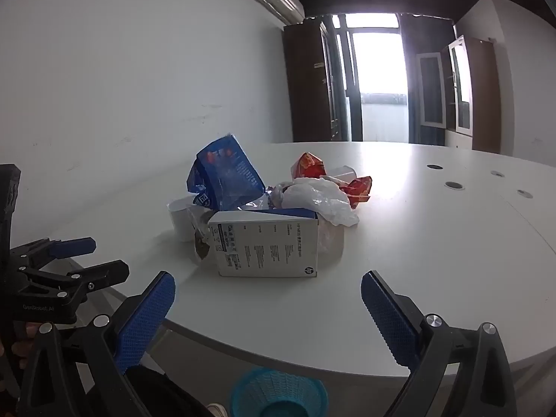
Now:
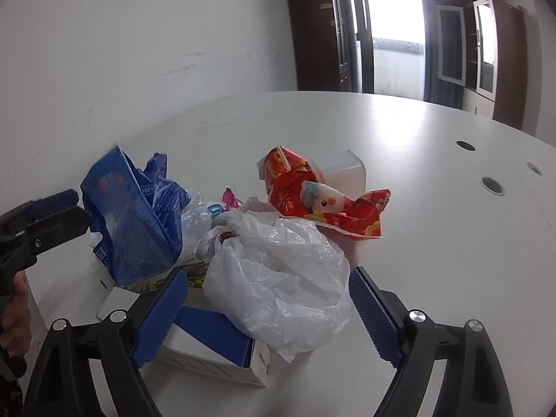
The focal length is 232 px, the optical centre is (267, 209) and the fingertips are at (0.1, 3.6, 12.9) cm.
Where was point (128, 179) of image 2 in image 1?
[235, 152]
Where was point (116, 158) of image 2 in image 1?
[229, 139]
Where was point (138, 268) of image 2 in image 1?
[236, 199]
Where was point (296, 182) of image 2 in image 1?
[317, 174]
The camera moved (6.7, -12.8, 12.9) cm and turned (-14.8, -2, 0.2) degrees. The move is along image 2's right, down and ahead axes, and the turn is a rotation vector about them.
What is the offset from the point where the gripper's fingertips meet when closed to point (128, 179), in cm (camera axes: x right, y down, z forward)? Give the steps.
In image 1: (235, 152)
Lens distortion: too large to triangulate
Estimated depth ≈ 13.5 cm
Right of the camera ≈ -9.4 cm
Down from the camera ≈ -2.0 cm
From the fingertips = (right, down, depth) - fingertips = (-9.4, -2.0, 13.5) - (0.1, 3.6, 12.9) = (-9.5, -5.6, 0.6) cm
Between the fingers? no
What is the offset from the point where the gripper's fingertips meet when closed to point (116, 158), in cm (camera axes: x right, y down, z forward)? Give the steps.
In image 1: (229, 139)
Lens distortion: too large to triangulate
Estimated depth ≈ 13.3 cm
Right of the camera ≈ -10.5 cm
Down from the camera ≈ -3.6 cm
From the fingertips = (right, down, depth) - fingertips = (-10.5, -3.6, 13.3) - (0.1, 3.6, 12.9) = (-10.6, -7.2, 0.4) cm
Between the fingers? no
